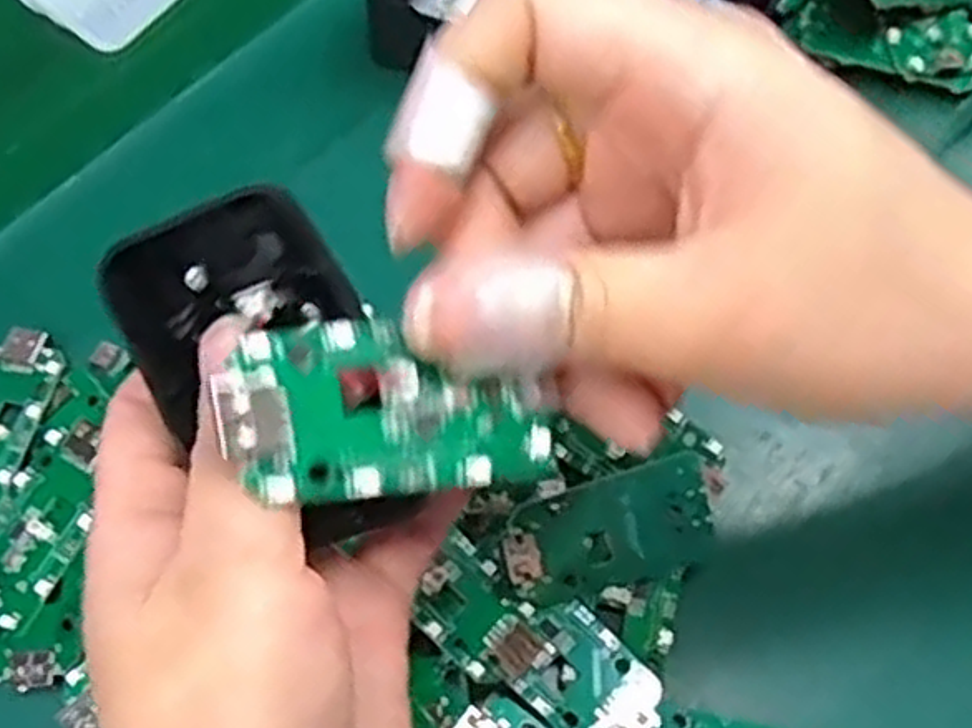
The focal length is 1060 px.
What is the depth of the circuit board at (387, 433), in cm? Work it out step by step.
Edge pixels: (216, 426), (539, 393)
Physical span ≈ 5.8 cm
Span in pixels = √((539 − 216)² + (426 − 393)²) = 325 px
Depth = focal length × physical span / span in pixels = 1060 × 5.8 / 325 = 18.9 cm
